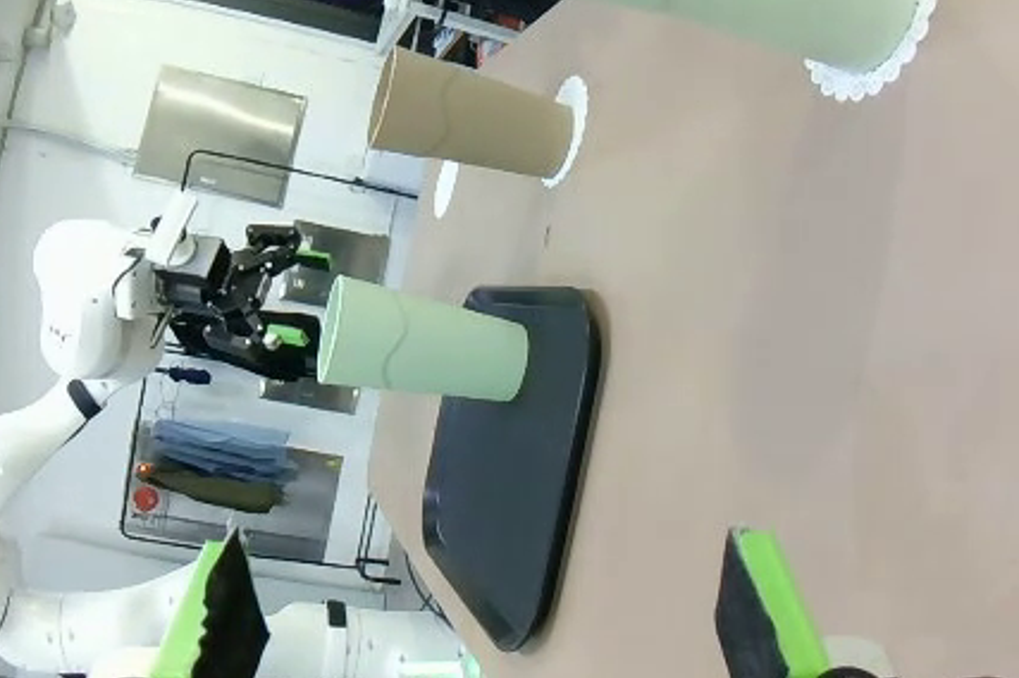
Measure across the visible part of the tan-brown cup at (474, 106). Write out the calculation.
Physical size: about 7.3 cm
Edges: (463, 163), (481, 74)
Size in the image = sqrt((481 - 463)^2 + (163 - 74)^2) = 91 px
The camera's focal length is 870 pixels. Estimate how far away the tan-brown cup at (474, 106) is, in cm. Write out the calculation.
Depth = focal length * physical size / size in the image = 870 * 7.3 / 91 = 69.8 cm
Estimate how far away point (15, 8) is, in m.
3.936
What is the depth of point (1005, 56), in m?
0.265
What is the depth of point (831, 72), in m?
0.371
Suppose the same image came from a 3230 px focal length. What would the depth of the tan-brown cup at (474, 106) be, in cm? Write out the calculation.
Depth = focal length * physical size / size in the image = 3230 * 7.3 / 91 = 259.1 cm
